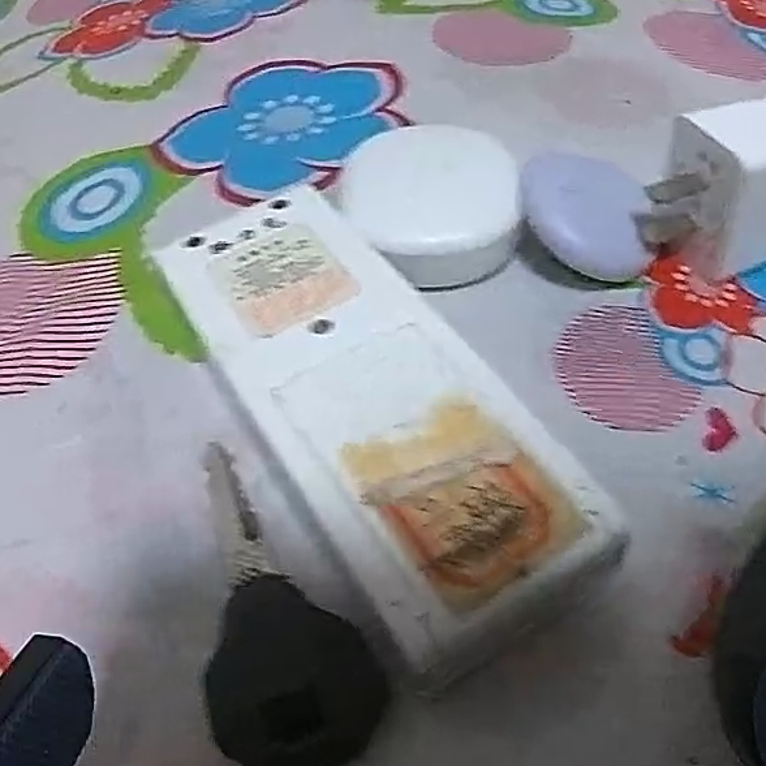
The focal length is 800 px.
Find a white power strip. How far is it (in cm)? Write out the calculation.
Position in the image: (397, 418)
Endpoints: (285, 477), (477, 356)
Apparent span = sqrt((477 - 285)^2 + (477 - 356)^2) = 227 px
Physical span ≈ 4.3 cm
Distance from the camera = focal length * physical span / apparent span = 800 * 4.3 / 227 = 15.2 cm
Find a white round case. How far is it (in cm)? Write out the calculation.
Position in the image: (433, 206)
Endpoints: (345, 215), (522, 198)
Apparent span = sqrt((522 - 345)^2 + (215 - 198)^2) = 178 px
Physical span ≈ 4.3 cm
Distance from the camera = focal length * physical span / apparent span = 800 * 4.3 / 178 = 19.3 cm
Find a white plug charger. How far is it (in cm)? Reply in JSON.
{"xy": [756, 184], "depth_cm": 17.0}
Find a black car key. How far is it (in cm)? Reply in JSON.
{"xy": [287, 679], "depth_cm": 13.0}
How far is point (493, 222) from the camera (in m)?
0.186
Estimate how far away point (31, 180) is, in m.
0.239
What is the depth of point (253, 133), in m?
0.244
